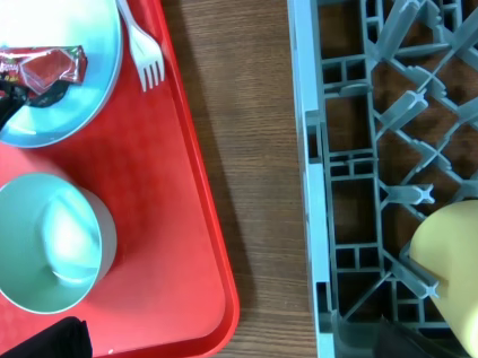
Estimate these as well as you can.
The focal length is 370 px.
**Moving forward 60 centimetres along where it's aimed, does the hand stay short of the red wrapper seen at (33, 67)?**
No

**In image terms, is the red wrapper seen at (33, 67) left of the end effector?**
Yes

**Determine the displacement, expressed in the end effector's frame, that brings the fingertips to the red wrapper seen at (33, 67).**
Left by 17.3 centimetres / up by 4.7 centimetres / forward by 26.2 centimetres

